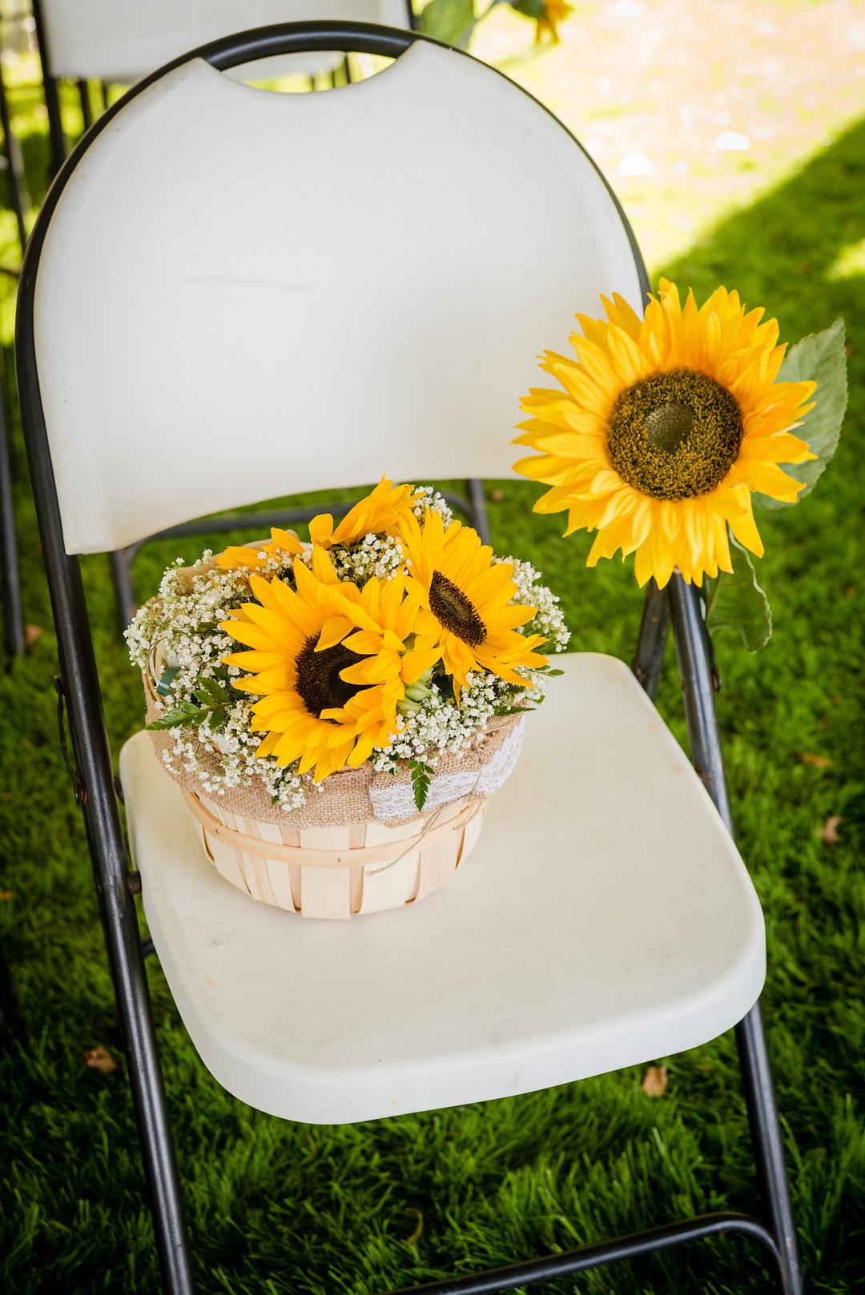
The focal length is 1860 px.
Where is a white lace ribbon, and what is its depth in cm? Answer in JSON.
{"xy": [450, 783], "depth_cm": 107.6}
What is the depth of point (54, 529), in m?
1.204
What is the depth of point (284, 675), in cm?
103.3
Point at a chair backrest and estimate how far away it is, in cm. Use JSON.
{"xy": [303, 286], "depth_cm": 128.3}
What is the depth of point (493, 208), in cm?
128.9
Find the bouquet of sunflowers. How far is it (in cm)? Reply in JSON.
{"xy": [345, 684], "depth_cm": 103.6}
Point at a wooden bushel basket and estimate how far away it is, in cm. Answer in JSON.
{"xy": [340, 857], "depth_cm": 110.6}
